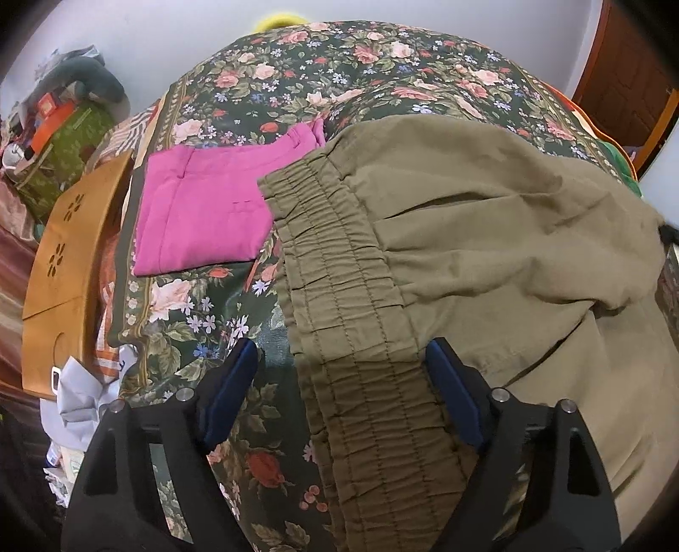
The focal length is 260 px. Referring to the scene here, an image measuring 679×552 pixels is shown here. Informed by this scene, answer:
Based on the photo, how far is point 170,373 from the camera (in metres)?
0.18

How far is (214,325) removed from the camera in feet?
0.73

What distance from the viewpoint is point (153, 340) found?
181 mm

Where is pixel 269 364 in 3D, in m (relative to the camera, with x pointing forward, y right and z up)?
(0.126, -0.037, -0.047)

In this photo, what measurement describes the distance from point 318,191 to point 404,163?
0.188 ft

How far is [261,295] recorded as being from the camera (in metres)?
0.14

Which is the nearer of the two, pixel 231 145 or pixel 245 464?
pixel 245 464

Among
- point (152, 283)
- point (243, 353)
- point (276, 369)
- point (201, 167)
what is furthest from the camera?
point (201, 167)

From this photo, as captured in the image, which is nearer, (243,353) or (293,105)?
(243,353)

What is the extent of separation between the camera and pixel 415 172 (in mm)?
149

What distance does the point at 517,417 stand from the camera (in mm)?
53

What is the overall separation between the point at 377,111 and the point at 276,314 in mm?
200

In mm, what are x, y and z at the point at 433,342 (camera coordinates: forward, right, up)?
(94, 36, -26)

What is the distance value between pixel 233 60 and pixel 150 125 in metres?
0.21

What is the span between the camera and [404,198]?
13.9cm

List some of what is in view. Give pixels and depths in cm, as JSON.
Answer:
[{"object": "elastic waistband", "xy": [340, 306], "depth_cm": 11.3}, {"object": "floral bedspread", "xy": [340, 81], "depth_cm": 35.9}]

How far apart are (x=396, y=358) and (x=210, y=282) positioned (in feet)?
0.64

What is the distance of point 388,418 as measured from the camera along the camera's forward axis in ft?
0.27
